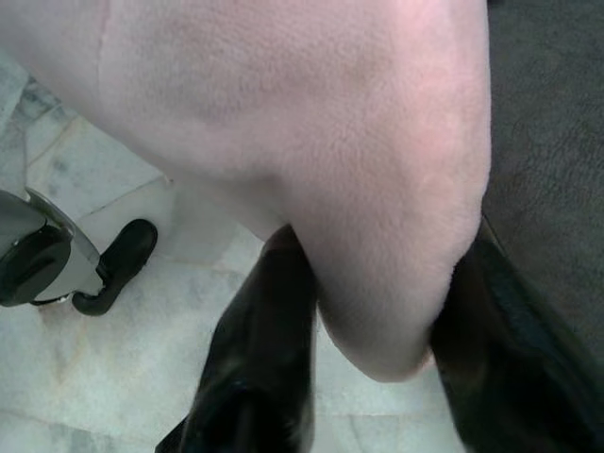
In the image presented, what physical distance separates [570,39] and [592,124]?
59 millimetres

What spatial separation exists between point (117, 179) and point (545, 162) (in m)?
0.755

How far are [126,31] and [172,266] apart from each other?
0.664 metres

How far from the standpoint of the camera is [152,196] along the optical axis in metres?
0.703

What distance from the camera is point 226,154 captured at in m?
0.066

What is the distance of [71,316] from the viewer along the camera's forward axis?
0.686 m

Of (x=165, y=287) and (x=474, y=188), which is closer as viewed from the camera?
(x=474, y=188)

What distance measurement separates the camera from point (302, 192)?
0.063 meters

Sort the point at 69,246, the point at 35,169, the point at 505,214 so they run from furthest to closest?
1. the point at 35,169
2. the point at 69,246
3. the point at 505,214

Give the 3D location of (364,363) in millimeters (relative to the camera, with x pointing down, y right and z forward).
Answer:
(32, 14, 82)

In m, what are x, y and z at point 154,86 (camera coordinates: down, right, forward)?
(-0.022, -0.025, 0.064)

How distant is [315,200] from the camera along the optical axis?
6.2cm

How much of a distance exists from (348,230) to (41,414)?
2.767 ft

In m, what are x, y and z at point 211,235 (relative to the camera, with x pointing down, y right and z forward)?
(0.033, -0.160, 0.684)

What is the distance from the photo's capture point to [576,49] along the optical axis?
253 millimetres

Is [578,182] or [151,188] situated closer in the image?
[578,182]

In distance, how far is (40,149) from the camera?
795 mm

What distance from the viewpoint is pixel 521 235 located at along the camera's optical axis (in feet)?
0.915

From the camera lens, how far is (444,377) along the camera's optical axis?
6.6cm

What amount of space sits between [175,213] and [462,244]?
0.680m

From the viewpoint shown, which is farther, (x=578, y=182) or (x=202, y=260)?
(x=202, y=260)

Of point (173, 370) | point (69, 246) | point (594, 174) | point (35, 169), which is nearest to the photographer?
point (594, 174)

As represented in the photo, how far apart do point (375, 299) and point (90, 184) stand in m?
0.849
